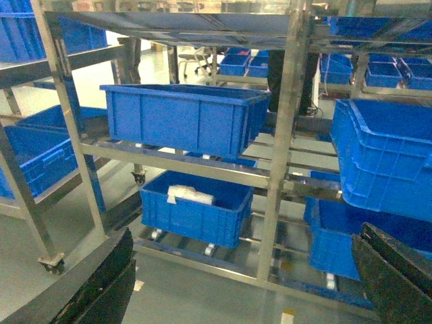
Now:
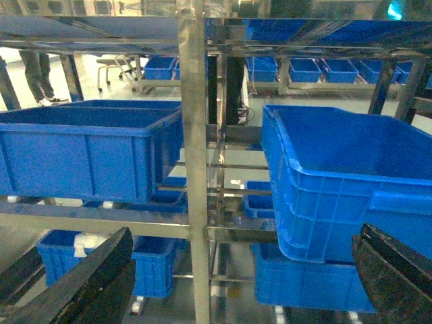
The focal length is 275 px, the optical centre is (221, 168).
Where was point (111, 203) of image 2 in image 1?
[208, 156]
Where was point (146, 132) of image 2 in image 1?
[245, 102]
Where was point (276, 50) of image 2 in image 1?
[357, 47]
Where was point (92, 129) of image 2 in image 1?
[205, 97]
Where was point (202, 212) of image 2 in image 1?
[281, 167]
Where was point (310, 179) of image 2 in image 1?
[376, 139]
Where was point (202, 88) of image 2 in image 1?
[299, 67]
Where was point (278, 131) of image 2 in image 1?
[351, 113]
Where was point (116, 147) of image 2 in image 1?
[221, 112]
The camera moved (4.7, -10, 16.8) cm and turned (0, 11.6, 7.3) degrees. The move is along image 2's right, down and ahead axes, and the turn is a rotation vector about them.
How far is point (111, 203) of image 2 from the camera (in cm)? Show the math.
In image 1: (208, 156)
Lens distortion: small
Corrected for the turn = (208, 156) rotated by (0, -11.6, -7.3) degrees = (150, 161)
Parallax in y = 161 - 203 = -42 px
Pixels from centre = 161 - 168 = -7 px
Depth = (focal length * move down - pixels from centre * move ahead) / parallax = (275 * (-10) - (-7) * 16.8) / (-42) = (-2750 - (-117.6)) / (-42) = -2632.4 / (-42) = 62.7 cm
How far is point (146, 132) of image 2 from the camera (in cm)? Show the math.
In image 1: (245, 102)
Lens distortion: small
Corrected for the turn = (245, 102) rotated by (0, -11.6, -7.3) degrees = (181, 103)
Parallax in x = 181 - 146 = 35 px
Pixels from centre = 181 - 221 = -40 px
Depth = (focal length * move right - pixels from centre * move ahead) / parallax = (275 * 4.7 - (-40) * 16.8) / 35 = (1292.5 - (-672)) / 35 = 1964.5 / 35 = 56.1 cm
